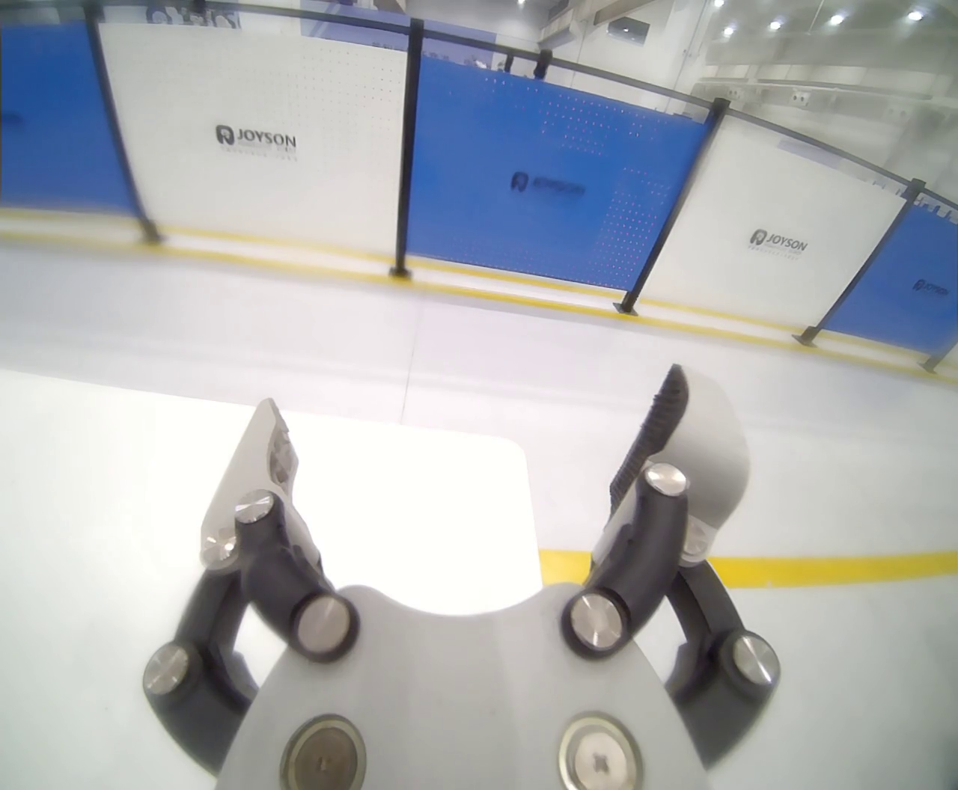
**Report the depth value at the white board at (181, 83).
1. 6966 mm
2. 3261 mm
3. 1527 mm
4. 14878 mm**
3

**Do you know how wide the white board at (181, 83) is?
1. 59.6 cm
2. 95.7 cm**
2

